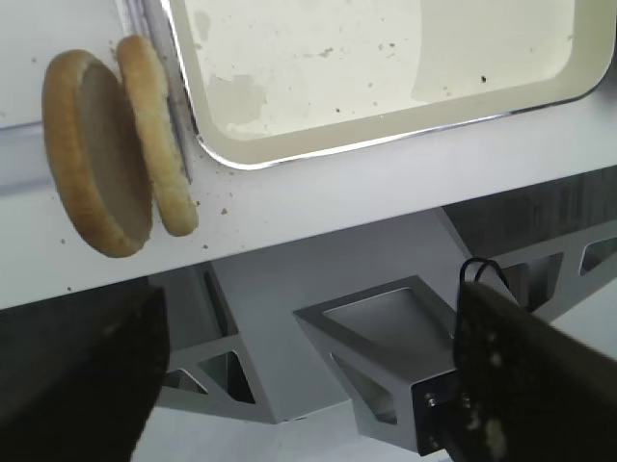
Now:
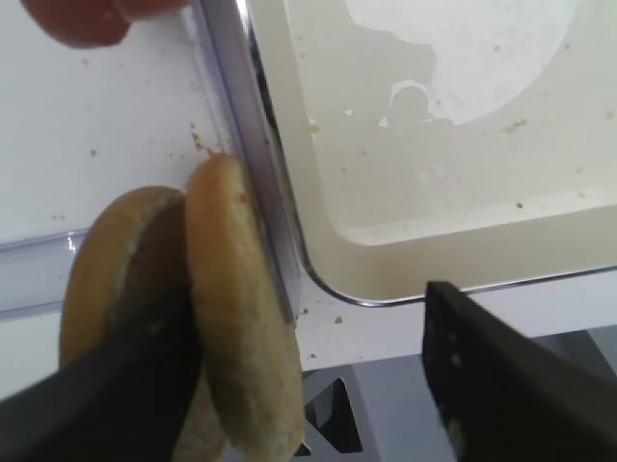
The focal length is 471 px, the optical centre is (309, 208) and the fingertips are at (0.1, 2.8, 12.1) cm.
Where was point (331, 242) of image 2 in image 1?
[215, 133]
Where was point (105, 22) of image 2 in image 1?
out of view
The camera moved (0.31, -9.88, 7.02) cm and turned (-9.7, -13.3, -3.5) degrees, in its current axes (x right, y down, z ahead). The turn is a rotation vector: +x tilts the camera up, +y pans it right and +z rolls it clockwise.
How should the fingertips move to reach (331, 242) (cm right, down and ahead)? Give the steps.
In image 1: (215, 133)
Lens distortion: small
Without the rotation = (215, 133) rotated by (9.7, 13.3, 3.5) degrees = (331, 48)
Disparity in y = 48 - 242 = -194 px
Pixels from centre = 48 - 208 = -160 px
Depth = (focal length × move down - pixels from centre × move ahead) / disparity = (471 × (-9.88) - (-160) × 7.02) / (-194) = (-4653.48 - (-1123.2)) / (-194) = -3530.28 / (-194) = 18.2 cm
Right of the camera = (x - centre x) × depth / focal length = (331 - 309) × 18.2 / 471 = 0.9 cm
Down from the camera = (y - centre y) × depth / focal length = (242 - 208) × 18.2 / 471 = 1.3 cm
From the fingertips = (right, down, depth) - fingertips = (0.9, 1.3, 18.2) - (0.1, 2.8, 12.1) = (0.8, -1.5, 6.1) cm
If I closed now, would that point be between the fingertips? no
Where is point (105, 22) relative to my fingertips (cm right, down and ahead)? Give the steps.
In image 1: out of view, so can't triangulate
Depth by eye ≈ 10.1 cm
Right of the camera = (x - centre x) × depth / focal length = (105 - 309) × 10.1 / 471 = -4.4 cm
Down from the camera = (y - centre y) × depth / focal length = (22 - 208) × 10.1 / 471 = -4.0 cm
From the fingertips = (right, down, depth) - fingertips = (-4.4, -4.0, 10.1) - (0.1, 2.8, 12.1) = (-4.5, -6.8, -2.0) cm
If I closed now, would that point be between the fingertips? no
